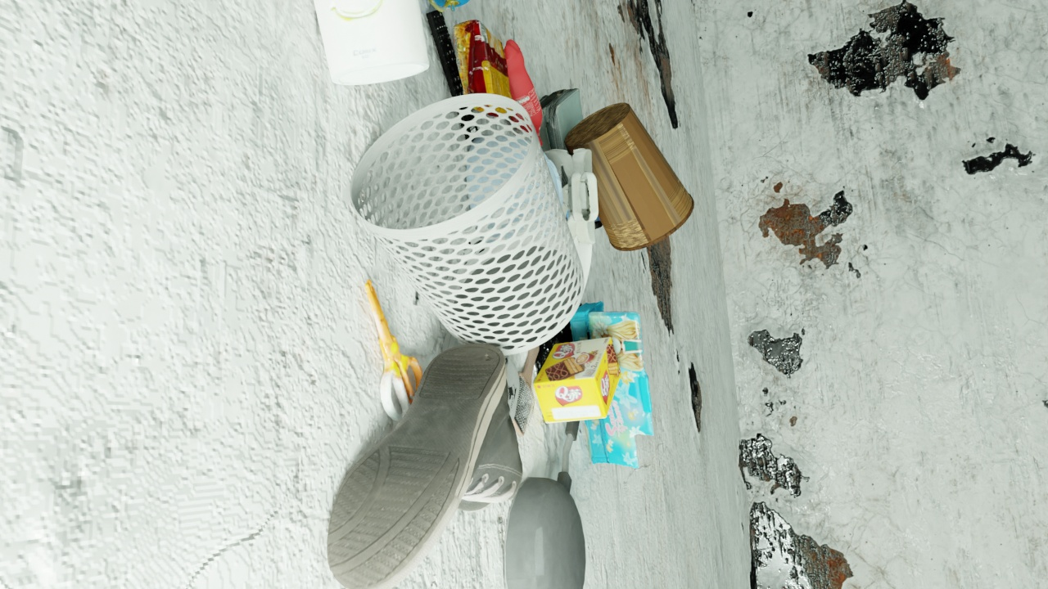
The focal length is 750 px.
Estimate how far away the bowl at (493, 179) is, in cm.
87.3
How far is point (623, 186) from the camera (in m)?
0.977
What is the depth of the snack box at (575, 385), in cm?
96.1
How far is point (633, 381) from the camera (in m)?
1.029
